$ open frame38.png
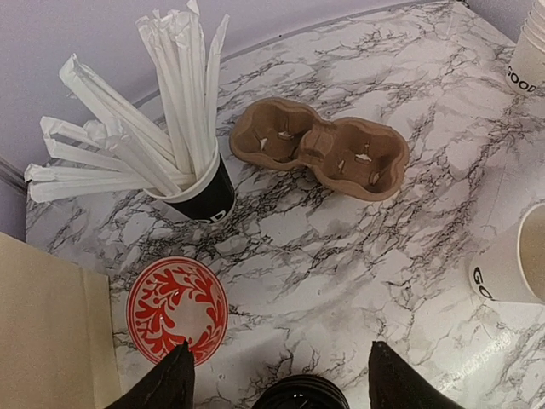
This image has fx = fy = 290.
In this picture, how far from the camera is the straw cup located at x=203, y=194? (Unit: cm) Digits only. 26.9
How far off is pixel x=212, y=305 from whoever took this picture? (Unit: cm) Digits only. 29.5
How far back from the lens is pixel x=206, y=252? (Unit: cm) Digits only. 33.8
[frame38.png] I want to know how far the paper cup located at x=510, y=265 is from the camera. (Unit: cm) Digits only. 18.7
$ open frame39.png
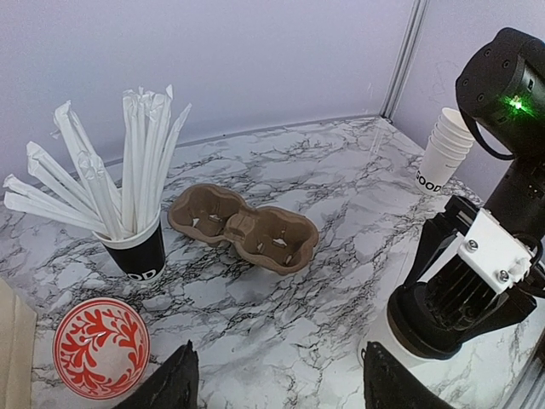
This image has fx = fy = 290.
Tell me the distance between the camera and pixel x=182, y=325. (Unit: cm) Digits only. 32.1
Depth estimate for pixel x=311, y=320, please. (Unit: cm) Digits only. 34.8
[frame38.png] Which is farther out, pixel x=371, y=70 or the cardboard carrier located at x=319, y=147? pixel x=371, y=70
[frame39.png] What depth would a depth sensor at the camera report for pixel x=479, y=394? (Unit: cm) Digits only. 27.4
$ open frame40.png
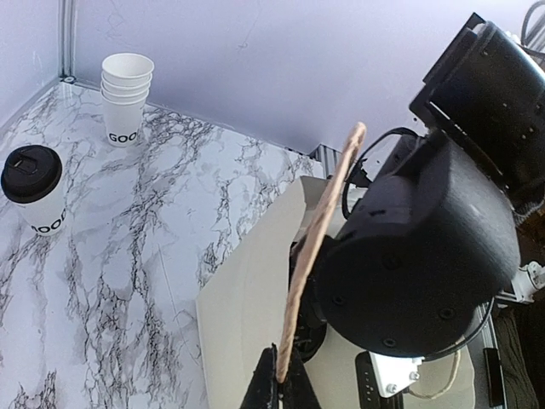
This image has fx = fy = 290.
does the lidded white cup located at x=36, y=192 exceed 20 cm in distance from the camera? yes
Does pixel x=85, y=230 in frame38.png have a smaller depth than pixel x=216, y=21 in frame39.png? yes
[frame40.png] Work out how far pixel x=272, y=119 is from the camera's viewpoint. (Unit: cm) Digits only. 69.8
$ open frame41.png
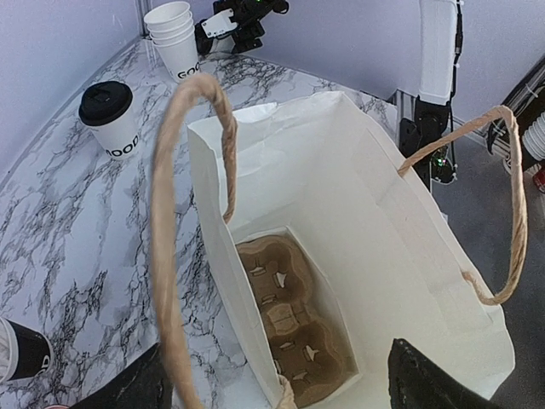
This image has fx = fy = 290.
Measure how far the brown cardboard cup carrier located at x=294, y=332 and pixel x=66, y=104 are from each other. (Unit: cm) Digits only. 65.1
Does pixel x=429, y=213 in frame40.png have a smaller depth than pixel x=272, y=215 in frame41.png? yes
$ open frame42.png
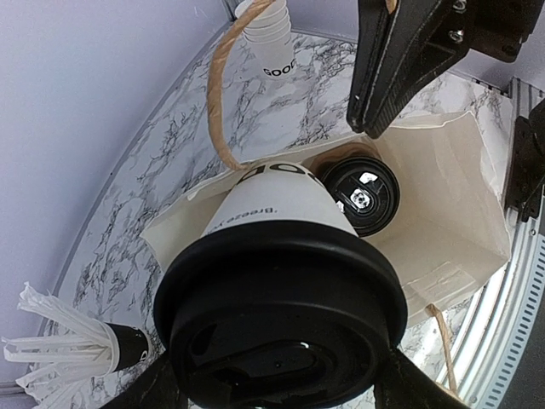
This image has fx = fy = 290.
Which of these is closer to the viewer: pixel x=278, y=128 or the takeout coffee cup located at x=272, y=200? takeout coffee cup located at x=272, y=200
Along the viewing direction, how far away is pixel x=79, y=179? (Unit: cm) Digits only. 51.6
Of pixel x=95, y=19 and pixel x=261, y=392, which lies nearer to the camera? pixel x=261, y=392
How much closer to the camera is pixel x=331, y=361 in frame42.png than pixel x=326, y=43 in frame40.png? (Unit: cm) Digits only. 46.5
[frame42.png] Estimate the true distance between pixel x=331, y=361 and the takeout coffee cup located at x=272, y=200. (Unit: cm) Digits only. 5.7
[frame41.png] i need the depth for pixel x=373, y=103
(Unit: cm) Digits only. 60.0
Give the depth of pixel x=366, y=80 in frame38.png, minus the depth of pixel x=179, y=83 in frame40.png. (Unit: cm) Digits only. -21.3
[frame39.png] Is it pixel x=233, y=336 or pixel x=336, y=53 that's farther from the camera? pixel x=336, y=53
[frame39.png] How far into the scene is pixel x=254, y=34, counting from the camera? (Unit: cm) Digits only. 51.6
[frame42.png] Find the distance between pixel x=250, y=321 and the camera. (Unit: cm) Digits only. 6.9
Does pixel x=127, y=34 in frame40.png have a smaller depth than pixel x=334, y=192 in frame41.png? no
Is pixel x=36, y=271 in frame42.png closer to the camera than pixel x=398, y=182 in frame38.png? no
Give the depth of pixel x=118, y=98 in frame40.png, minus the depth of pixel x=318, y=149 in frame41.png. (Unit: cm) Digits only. 15.8
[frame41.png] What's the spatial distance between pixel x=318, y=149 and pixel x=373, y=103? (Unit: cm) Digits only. 45.4
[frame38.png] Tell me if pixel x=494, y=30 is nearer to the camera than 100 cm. yes
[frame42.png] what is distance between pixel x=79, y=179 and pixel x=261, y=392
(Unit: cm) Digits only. 61.5
